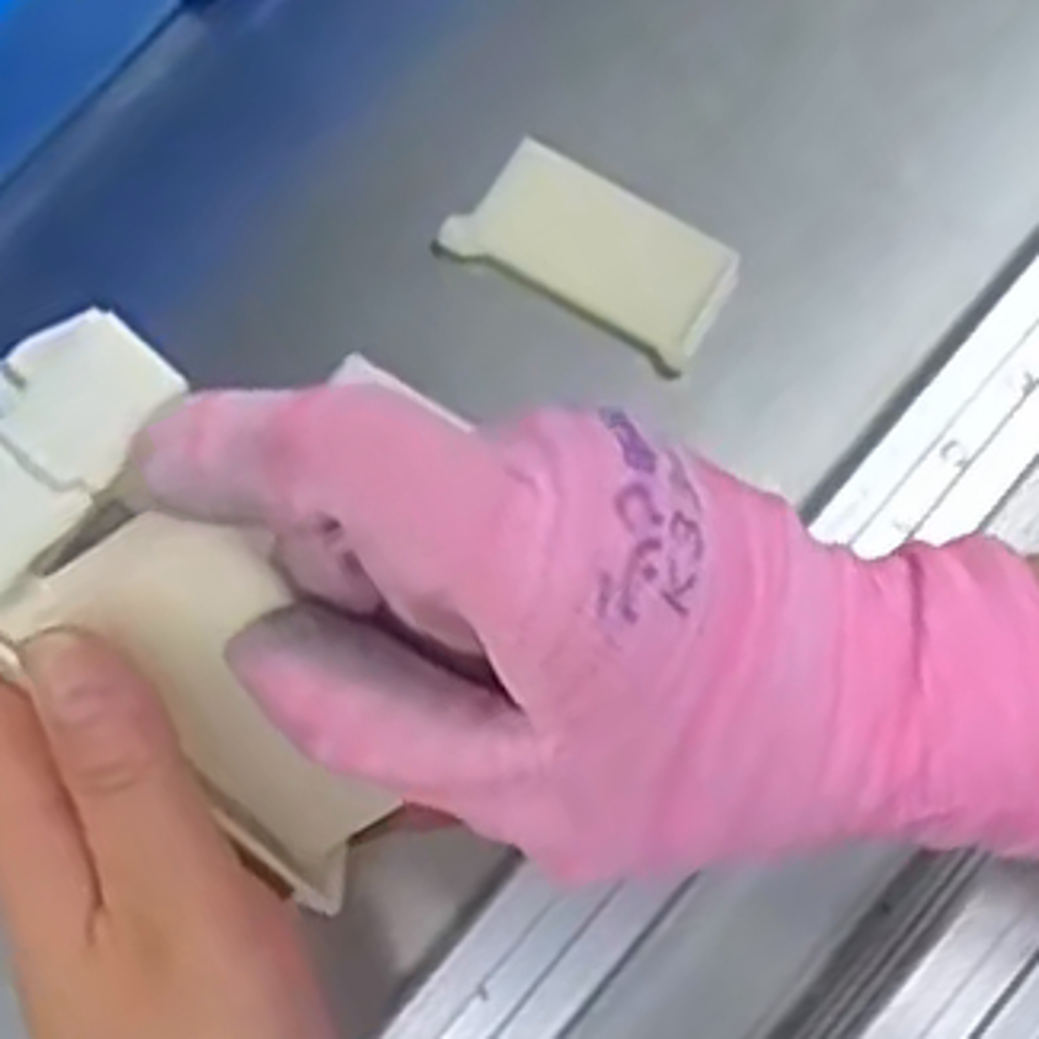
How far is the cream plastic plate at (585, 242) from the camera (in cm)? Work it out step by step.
Edges: (449, 216), (697, 351)
Real size ≈ 8.1 cm
Size in the image = √((697 − 449)² + (351 − 216)²) = 282 px
Focal length ≈ 1810 px
Distance = focal length × real size ÷ size in the image = 1810 × 8.1 ÷ 282 = 52.0 cm
